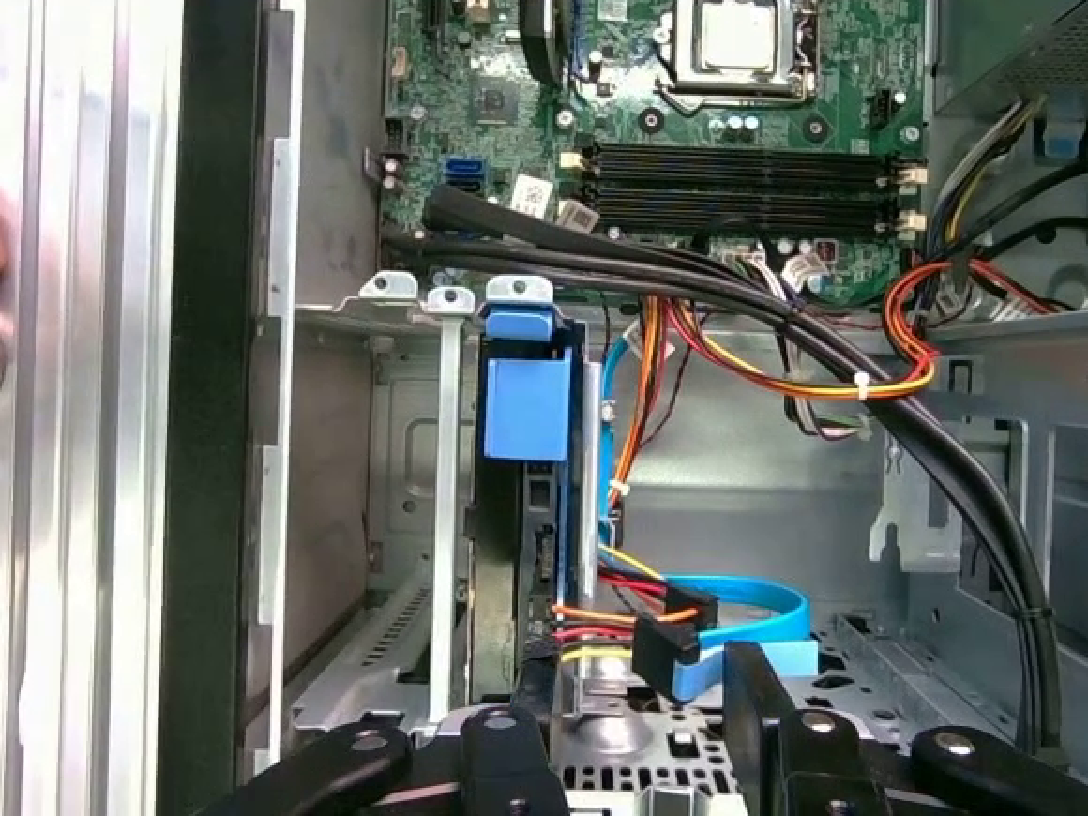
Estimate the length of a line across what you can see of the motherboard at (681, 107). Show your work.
True span: about 24.4 cm
Edges: (386, 103), (922, 111)
Apparent span = sqrt((922 - 386)^2 + (111 - 103)^2) = 536 px
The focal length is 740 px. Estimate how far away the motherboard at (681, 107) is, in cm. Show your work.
Depth = focal length * true span / apparent span = 740 * 24.4 / 536 = 33.7 cm
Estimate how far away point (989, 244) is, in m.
0.332
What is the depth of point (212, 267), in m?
0.176
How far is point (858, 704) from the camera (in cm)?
26.3
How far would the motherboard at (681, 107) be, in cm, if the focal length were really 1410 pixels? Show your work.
Depth = focal length * true span / apparent span = 1410 * 24.4 / 536 = 64.2 cm
